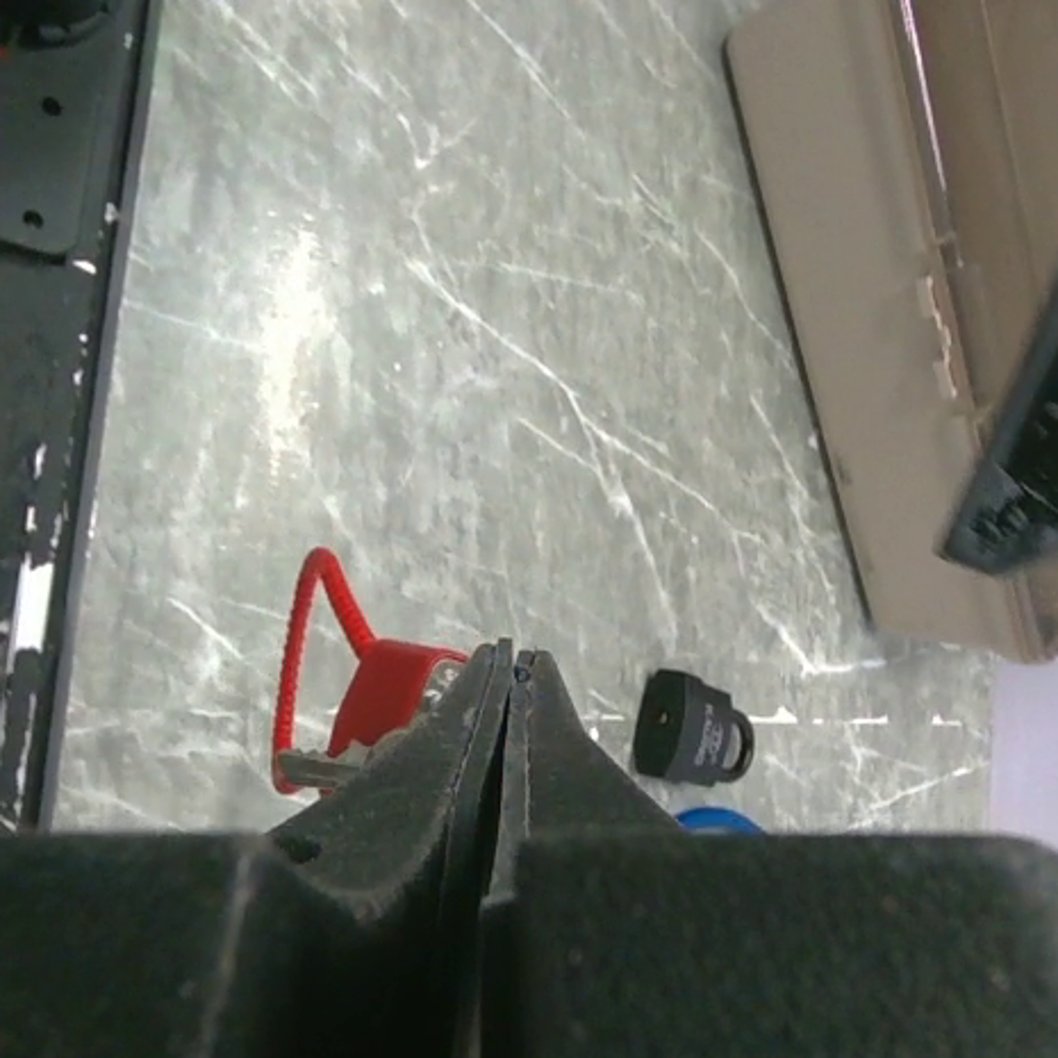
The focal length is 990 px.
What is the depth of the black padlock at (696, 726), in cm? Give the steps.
Actual span ~ 5.1 cm
Edge pixels: (686, 781), (705, 685)
Apparent span = sqrt((705 - 686)**2 + (781 - 685)**2) = 98 px
Distance from the camera = focal length * actual span / apparent span = 990 * 5.1 / 98 = 51.5 cm
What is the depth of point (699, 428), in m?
0.57
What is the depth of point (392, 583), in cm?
42.7
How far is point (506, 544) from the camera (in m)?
0.47
